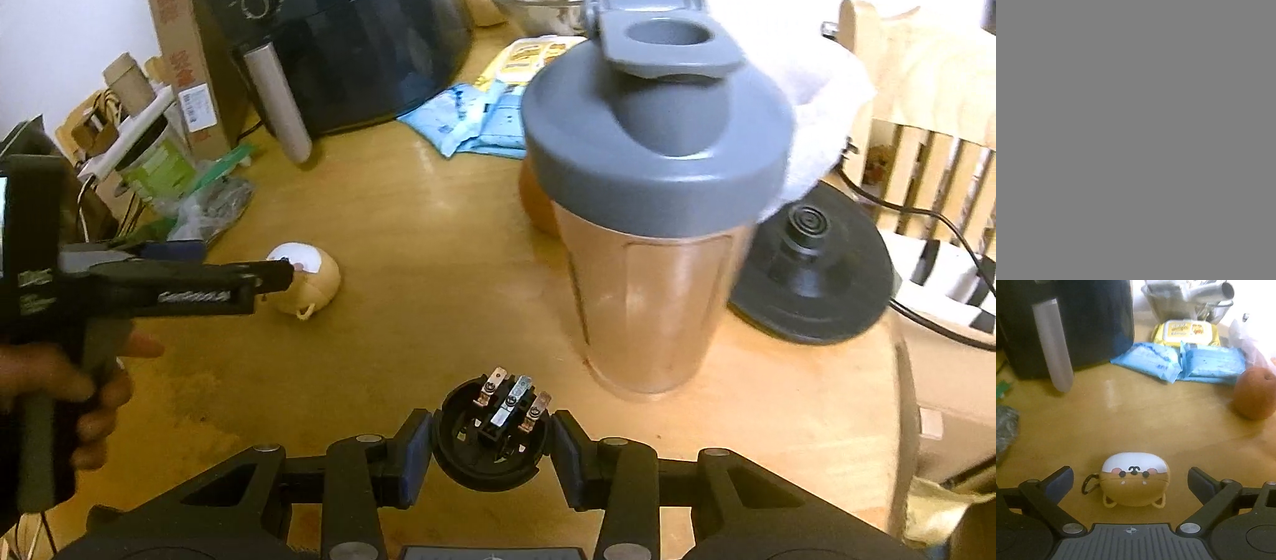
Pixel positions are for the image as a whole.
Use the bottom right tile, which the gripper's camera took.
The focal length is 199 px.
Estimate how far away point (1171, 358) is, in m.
0.320
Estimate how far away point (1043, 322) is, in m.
0.201
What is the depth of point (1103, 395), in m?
0.304
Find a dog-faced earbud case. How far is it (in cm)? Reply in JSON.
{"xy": [1135, 484], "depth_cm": 17.4}
